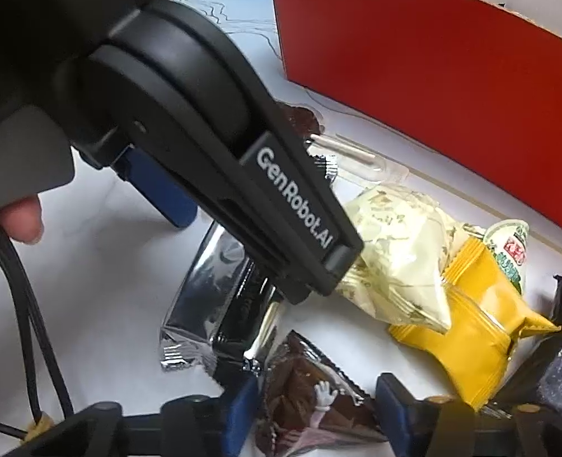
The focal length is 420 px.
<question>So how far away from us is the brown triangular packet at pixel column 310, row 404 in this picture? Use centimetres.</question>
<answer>About 12.3 centimetres.</answer>
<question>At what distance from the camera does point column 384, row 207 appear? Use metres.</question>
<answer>Point column 384, row 207 sits about 0.155 metres away.</answer>
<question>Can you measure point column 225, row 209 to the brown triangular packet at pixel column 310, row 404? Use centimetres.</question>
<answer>Just about 6.7 centimetres.</answer>
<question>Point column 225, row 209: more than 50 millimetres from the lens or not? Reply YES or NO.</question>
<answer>YES.</answer>
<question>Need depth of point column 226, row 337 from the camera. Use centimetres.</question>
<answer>About 16.7 centimetres.</answer>
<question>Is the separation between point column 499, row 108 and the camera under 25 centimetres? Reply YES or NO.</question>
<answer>YES.</answer>
